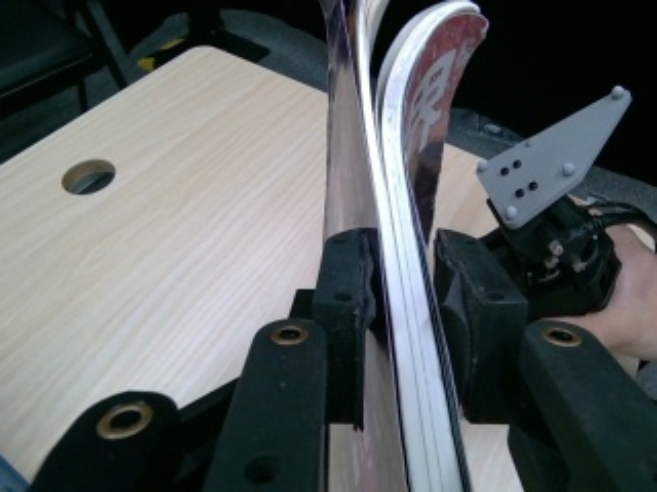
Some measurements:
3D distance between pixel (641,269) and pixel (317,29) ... 166.7 cm
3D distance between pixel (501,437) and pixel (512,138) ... 126.1 cm
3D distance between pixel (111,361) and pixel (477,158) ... 39.2 cm
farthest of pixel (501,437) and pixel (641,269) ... pixel (501,437)
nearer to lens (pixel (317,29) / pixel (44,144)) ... pixel (44,144)
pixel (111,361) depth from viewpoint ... 34.6 cm
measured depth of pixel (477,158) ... 47.3 cm
